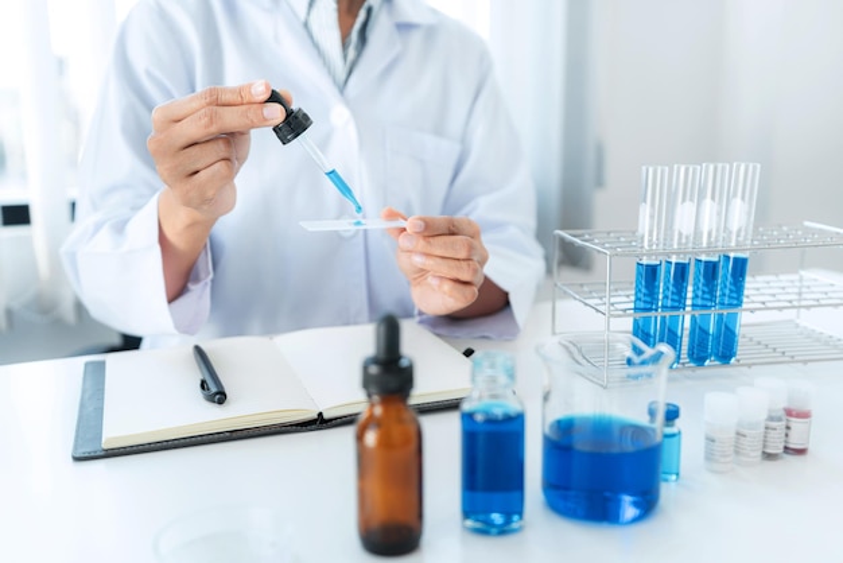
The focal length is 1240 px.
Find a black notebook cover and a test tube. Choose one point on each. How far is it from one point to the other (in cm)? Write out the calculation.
Black notebook cover: pixel (93, 422), depth ≈ 81.0 cm
Test tube: pixel (707, 260), depth ≈ 84.9 cm
Gap in the image plane ≈ 42.4 cm
Depth gap = 84.9 − 81.0 = 3.9 cm
Straight-line distance = √(gap in the image plane² + depth gap²) = √(42.4² + 3.9²) = 42.6 cm
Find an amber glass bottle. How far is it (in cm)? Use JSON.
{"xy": [389, 450], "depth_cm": 62.1}
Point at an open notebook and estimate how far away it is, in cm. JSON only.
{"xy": [255, 387], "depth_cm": 83.7}
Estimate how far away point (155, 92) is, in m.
1.054
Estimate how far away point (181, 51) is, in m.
1.074
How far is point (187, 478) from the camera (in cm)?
73.9
